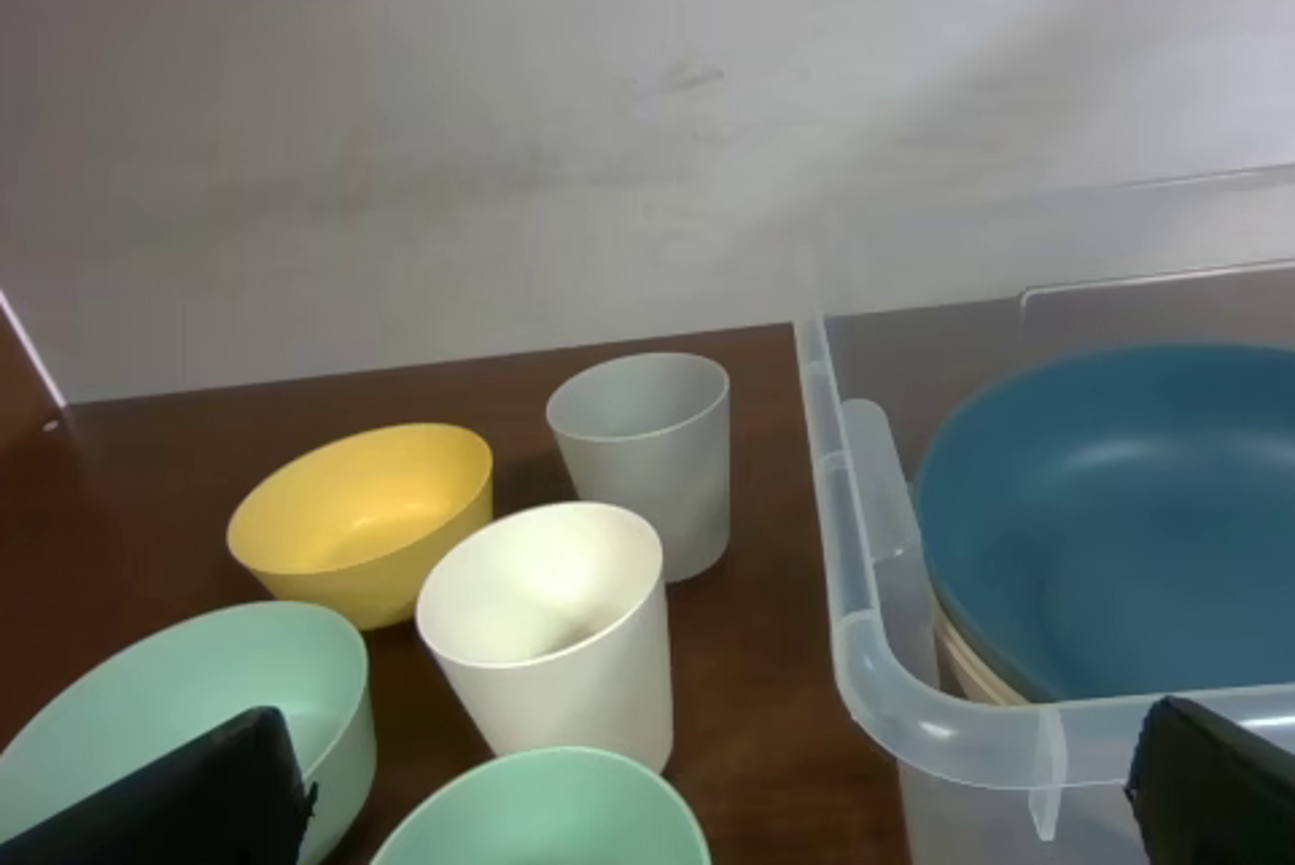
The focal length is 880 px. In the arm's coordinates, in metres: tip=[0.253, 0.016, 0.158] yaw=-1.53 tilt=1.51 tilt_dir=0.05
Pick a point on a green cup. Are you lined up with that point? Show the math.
Green cup: at (553, 842)
Spot straight below the gripper: below the picture
Offset right in the picture ≈ -0.056 m
Offset up in the picture ≈ 0.071 m
Picture right, in the arm's axes = (cos(yaw), sin(yaw)) = (cos(-1.53), sin(-1.53)) = (0.041, -0.999)
Picture up, in the arm's axes = (-sin(yaw), cos(yaw)) = (0.999, 0.041)
Move = offset right × picture right + offset up × picture up = -0.056 × (0.041, -0.999) + 0.071 × (0.999, 0.041) = (0.069, 0.059) m
Target = tip + move = (0.253, 0.016) + (0.069, 0.059) = (0.322, 0.075) m
Distance to move = √(0.069² + 0.059²) = 0.091 m
Lined up (within 0.02 m)? 0.091 ≥ 0.02, so no
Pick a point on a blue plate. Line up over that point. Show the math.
Blue plate: at (1223, 516)
Spot straight below the gripper: below the picture
Offset right in the picture ≈ 0.173 m
Offset up in the picture ≈ 0.205 m
Picture right, in the arm's axes = (cos(yaw), sin(yaw)) = (cos(-1.53), sin(-1.53)) = (0.041, -0.999)
Picture up, in the arm's axes = (-sin(yaw), cos(yaw)) = (0.999, 0.041)
Move = offset right × picture right + offset up × picture up = 0.173 × (0.041, -0.999) + 0.205 × (0.999, 0.041) = (0.212, -0.164) m
Target = tip + move = (0.253, 0.016) + (0.212, -0.164) = (0.465, -0.148) m
Distance to move = √(0.212² + (-0.164)²) = 0.268 m
Lined up already (within 0.02 m)? 0.268 ≥ 0.02, so no
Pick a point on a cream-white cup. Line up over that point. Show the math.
Cream-white cup: at (542, 599)
Spot straight below the gripper: below the picture
Offset right in the picture ≈ -0.080 m
Offset up in the picture ≈ 0.175 m
Picture right, in the arm's axes = (cos(yaw), sin(yaw)) = (cos(-1.53), sin(-1.53)) = (0.041, -0.999)
Picture up, in the arm's axes = (-sin(yaw), cos(yaw)) = (0.999, 0.041)
Move = offset right × picture right + offset up × picture up = -0.080 × (0.041, -0.999) + 0.175 × (0.999, 0.041) = (0.172, 0.087) m
Target = tip + move = (0.253, 0.016) + (0.172, 0.087) = (0.425, 0.103) m
Distance to move = √(0.172² + 0.087²) = 0.193 m
Lined up already (within 0.02 m)? 0.193 ≥ 0.02, so no
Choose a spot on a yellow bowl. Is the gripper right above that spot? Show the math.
Yellow bowl: at (343, 529)
Spot straight below the gripper: below the picture
Offset right in the picture ≈ -0.218 m
Offset up in the picture ≈ 0.298 m
Picture right, in the arm's axes = (cos(yaw), sin(yaw)) = (cos(-1.53), sin(-1.53)) = (0.041, -0.999)
Picture up, in the arm's axes = (-sin(yaw), cos(yaw)) = (0.999, 0.041)
Move = offset right × picture right + offset up × picture up = -0.218 × (0.041, -0.999) + 0.298 × (0.999, 0.041) = (0.289, 0.230) m
Target = tip + move = (0.253, 0.016) + (0.289, 0.230) = (0.542, 0.246) m
Distance to move = √(0.289² + 0.230²) = 0.369 m
Lined up (within 0.02 m)? 0.369 ≥ 0.02, so no
